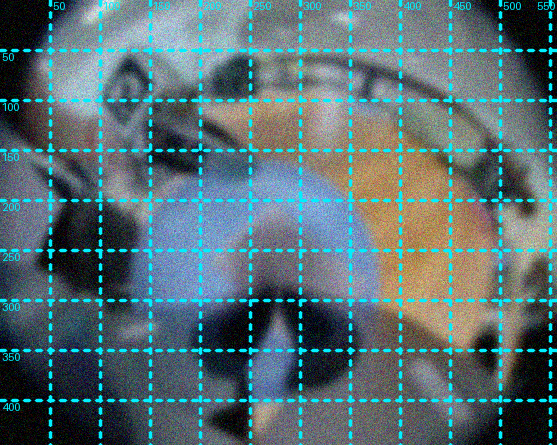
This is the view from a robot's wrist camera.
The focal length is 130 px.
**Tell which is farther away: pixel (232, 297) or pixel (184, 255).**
Pixel (184, 255).

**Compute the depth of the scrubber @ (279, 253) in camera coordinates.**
13.0 centimeters.

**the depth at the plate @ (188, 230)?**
14.5 centimeters.

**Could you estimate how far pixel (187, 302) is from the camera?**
10.9 centimeters.

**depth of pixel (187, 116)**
11.0 centimeters.

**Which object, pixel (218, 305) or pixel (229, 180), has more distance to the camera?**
Pixel (229, 180).

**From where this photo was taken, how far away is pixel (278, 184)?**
16.1 centimeters.

